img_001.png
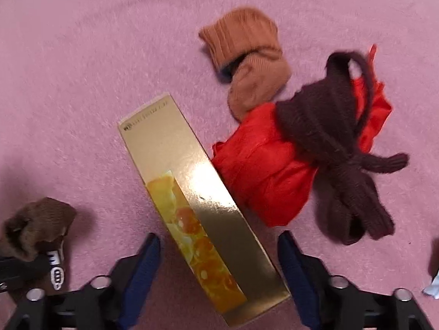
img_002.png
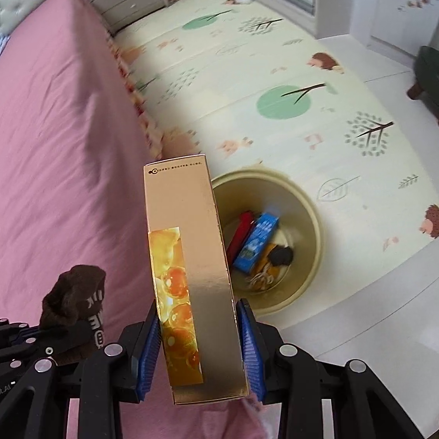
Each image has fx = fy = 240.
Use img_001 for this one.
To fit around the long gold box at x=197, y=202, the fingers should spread 3.1 cm.
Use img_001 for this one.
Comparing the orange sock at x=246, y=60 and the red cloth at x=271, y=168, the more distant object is the orange sock.
